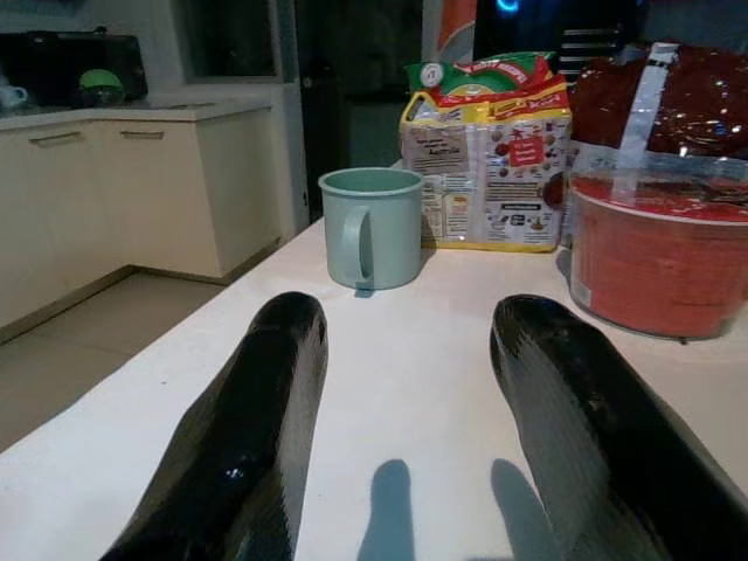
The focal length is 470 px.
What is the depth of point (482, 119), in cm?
39.5
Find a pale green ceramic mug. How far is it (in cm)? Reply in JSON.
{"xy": [372, 203], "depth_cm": 33.6}
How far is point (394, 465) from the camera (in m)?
0.208
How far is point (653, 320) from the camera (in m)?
0.291
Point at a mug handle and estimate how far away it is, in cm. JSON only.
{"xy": [354, 222], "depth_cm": 33.6}
